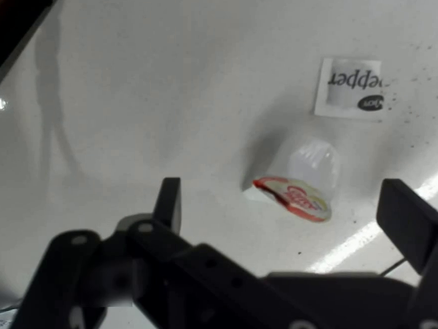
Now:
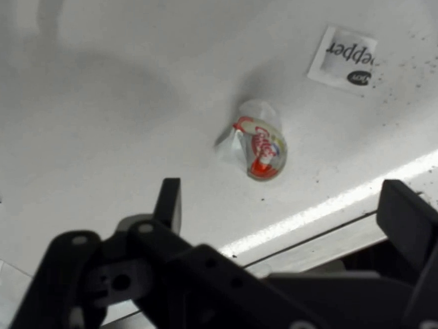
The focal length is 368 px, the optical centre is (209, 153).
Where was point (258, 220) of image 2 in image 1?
hidden
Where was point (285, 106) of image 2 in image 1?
[299, 149]
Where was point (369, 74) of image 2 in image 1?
[380, 97]
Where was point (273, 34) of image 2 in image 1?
[268, 80]
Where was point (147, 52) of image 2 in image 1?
[144, 126]
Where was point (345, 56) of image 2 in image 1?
[350, 84]
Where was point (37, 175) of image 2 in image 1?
hidden
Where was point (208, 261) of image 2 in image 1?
on the gripper
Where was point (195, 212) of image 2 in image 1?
hidden
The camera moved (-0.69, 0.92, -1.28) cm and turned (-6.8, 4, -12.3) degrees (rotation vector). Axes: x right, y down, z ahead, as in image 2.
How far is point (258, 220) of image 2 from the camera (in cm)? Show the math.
In image 1: hidden, so can't triangulate
Depth by eye ≈ 21.4 cm
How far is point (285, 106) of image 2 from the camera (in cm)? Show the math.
In image 1: (299, 149)
Lens distortion: small
Corrected for the turn = (299, 149) rotated by (6.8, -4, 12.3) degrees = (276, 122)
Disparity in y = 122 - 106 = 16 px
Pixels from centre = 122 - 153 = -31 px
Depth = (focal length · move down - pixels from centre · move ahead) / disparity = (368 · 0.92 - (-31) · (-1.28)) / 16 = (338.56 - 39.68) / 16 = 298.88 / 16 = 18.7 cm
